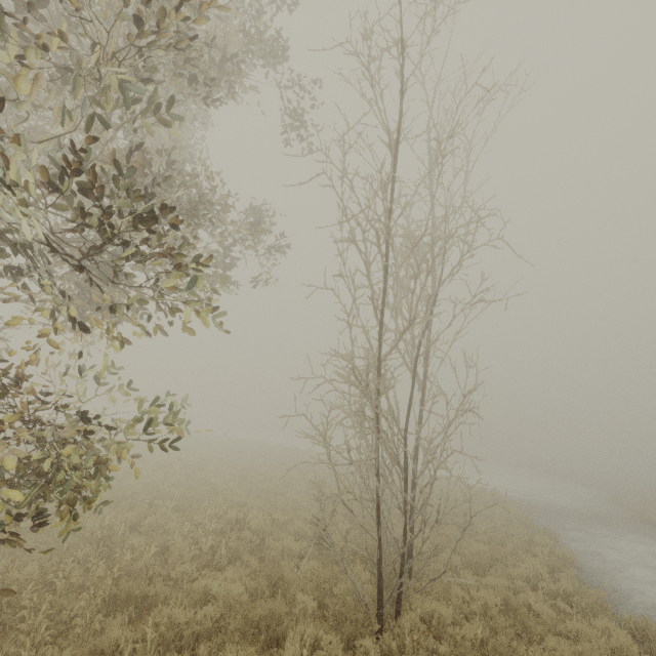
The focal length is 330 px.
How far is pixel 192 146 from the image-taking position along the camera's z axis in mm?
12352

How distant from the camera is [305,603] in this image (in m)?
6.22

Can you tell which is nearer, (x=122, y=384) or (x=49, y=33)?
(x=49, y=33)

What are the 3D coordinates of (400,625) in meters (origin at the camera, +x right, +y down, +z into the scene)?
(1.31, 5.39, 5.94)

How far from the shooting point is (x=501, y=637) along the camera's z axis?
5.50m

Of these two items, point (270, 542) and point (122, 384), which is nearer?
point (122, 384)

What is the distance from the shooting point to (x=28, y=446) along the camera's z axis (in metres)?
17.0

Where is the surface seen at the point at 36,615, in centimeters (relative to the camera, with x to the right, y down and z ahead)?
(-415, 409, 467)

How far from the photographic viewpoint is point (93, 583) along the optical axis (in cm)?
607

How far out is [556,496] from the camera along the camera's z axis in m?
27.7

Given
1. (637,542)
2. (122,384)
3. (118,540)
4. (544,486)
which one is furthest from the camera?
(544,486)

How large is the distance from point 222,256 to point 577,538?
1931 cm

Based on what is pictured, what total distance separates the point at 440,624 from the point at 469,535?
7.02 meters

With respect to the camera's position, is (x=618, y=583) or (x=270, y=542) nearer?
(x=270, y=542)

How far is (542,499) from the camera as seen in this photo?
2505cm

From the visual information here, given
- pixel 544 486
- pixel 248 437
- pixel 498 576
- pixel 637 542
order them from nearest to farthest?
pixel 498 576, pixel 637 542, pixel 544 486, pixel 248 437

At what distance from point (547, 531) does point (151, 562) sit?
13.7 meters

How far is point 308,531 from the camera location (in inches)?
393

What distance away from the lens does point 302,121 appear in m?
8.44

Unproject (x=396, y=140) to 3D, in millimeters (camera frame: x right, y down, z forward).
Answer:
(998, -2740, 4805)

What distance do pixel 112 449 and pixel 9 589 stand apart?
205cm
